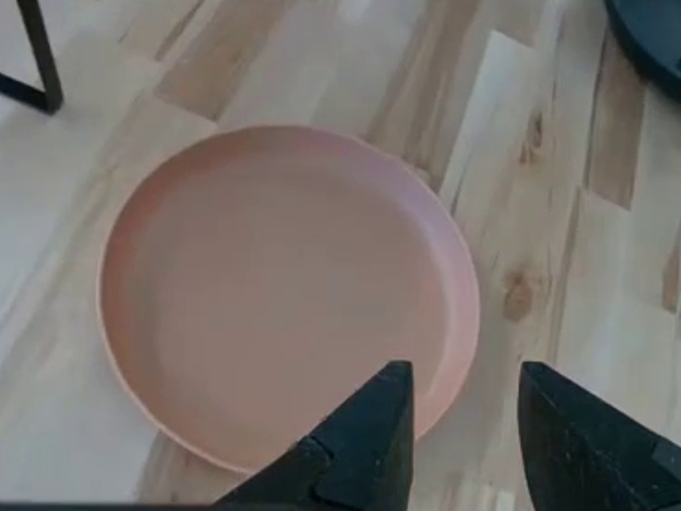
- the terracotta plate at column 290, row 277 camera depth: 317 mm
- the terracotta plate horizontal side vs hand: left
